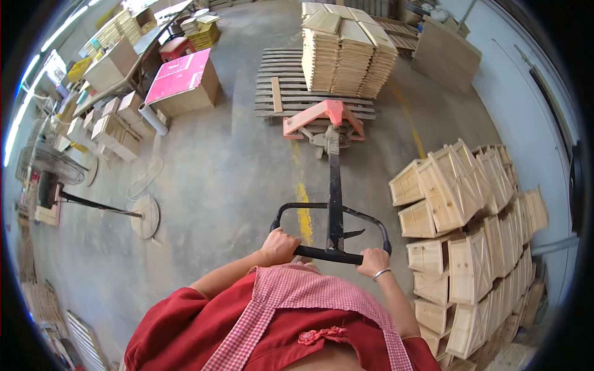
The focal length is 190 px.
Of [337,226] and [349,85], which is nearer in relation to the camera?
[337,226]

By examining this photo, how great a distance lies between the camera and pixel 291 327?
17.6 cm

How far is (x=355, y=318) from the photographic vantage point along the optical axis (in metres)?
0.204

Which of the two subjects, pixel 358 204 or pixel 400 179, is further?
pixel 358 204

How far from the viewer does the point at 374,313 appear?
21.8cm

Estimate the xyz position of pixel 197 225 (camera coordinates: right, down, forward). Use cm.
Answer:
(-69.6, 26.7, 124.7)

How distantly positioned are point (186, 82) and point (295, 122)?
96.7 centimetres

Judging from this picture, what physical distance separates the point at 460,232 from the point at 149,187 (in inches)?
97.81

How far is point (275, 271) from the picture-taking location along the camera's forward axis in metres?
0.278

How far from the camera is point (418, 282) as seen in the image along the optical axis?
1.124m

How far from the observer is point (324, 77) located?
1.298 meters

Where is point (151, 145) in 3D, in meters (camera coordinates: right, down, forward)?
(-1.372, -0.419, 1.436)

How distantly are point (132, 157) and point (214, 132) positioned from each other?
935 millimetres

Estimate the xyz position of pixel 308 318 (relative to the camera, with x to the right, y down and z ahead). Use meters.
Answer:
(0.018, 0.161, 0.196)

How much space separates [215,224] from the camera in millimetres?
1263

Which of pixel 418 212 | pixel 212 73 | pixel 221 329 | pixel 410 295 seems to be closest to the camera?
pixel 221 329

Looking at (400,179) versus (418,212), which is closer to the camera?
(418,212)

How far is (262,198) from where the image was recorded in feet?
4.567

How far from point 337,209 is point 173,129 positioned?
66.67 inches

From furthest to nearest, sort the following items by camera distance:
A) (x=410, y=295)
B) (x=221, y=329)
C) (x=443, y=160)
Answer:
(x=410, y=295) → (x=443, y=160) → (x=221, y=329)

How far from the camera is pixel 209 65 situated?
142.7 cm

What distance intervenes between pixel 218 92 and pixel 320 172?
1190 millimetres

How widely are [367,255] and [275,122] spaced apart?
135.4cm
